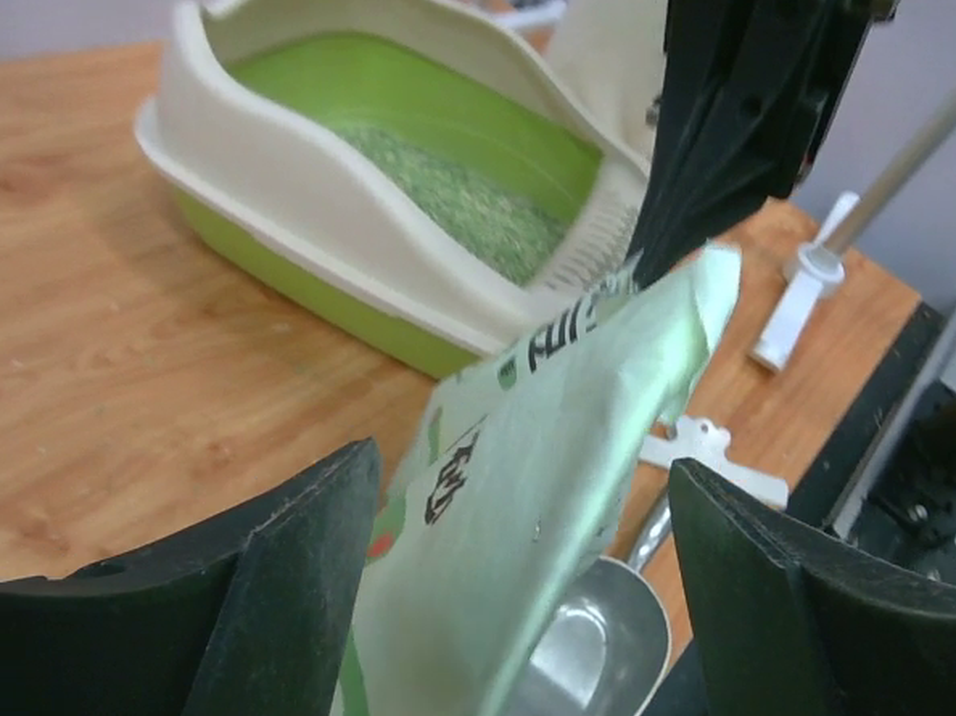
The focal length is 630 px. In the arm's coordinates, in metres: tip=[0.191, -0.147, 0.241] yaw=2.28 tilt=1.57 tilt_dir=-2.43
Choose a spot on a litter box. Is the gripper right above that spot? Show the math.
Litter box: at (309, 134)
Spot straight below the gripper: (407, 697)
Error right in the picture ≈ -0.107 m
Error up in the picture ≈ 0.241 m
Picture right, in the arm's axes = (cos(yaw), sin(yaw)) = (cos(2.28), sin(2.28)) = (-0.651, 0.759)
Picture up, in the arm's axes = (-sin(yaw), cos(yaw)) = (-0.759, -0.651)
Move = error right × picture right + error up × picture up = -0.107 × (-0.651, 0.759) + 0.241 × (-0.759, -0.651) = (-0.113, -0.238) m
Target = tip + move = (0.191, -0.147) + (-0.113, -0.238) = (0.078, -0.385) m
Distance to move = √((-0.113)² + (-0.238)²) = 0.263 m
Lined up (within 0.02 m)? 0.263 ≥ 0.02, so no
